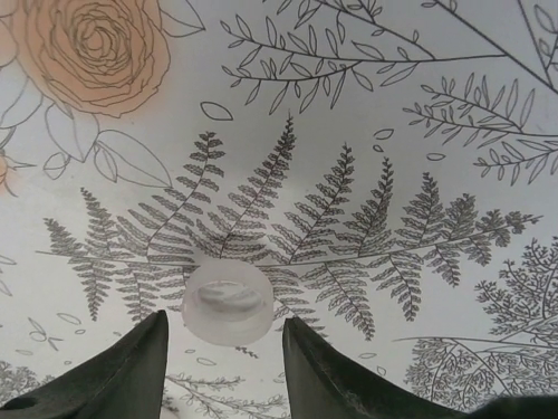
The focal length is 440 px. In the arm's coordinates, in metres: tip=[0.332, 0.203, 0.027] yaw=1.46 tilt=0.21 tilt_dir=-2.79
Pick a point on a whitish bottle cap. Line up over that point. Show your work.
Whitish bottle cap: pixel (228, 303)
Where the gripper would land: (228, 300)
Offset right in the picture ≈ 0.000 m
Offset up in the picture ≈ -0.002 m
Picture right, in the arm's axes = (cos(yaw), sin(yaw)) = (cos(1.46), sin(1.46)) = (0.111, 0.994)
Picture up, in the arm's axes = (-sin(yaw), cos(yaw)) = (-0.994, 0.111)
Move = offset right × picture right + offset up × picture up = 0.000 × (0.111, 0.994) + (-0.002) × (-0.994, 0.111) = (0.002, 0.000) m
New position = tip + move = (0.332, 0.203) + (0.002, 0.000) = (0.334, 0.203) m
Length of the move = √(0.002² + 0.000²) = 0.002 m
Lined up already (within 0.02 m)? 0.002 < 0.02, so yes
